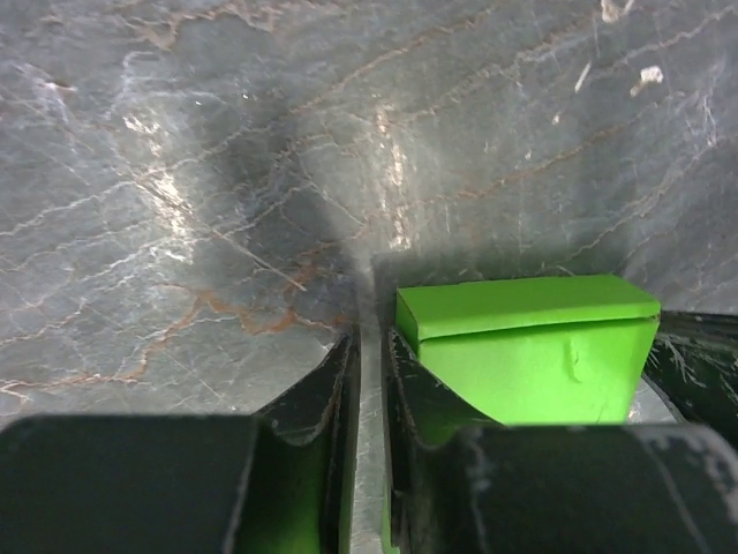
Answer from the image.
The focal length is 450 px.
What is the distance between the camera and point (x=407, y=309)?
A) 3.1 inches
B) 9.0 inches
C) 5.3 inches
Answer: C
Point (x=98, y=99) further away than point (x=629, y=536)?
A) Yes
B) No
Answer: A
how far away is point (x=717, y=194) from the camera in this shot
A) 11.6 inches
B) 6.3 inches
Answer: B
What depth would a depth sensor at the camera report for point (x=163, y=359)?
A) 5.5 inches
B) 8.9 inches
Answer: A
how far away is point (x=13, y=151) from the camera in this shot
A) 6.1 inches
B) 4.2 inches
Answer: B
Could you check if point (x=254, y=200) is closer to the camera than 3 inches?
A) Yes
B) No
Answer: B
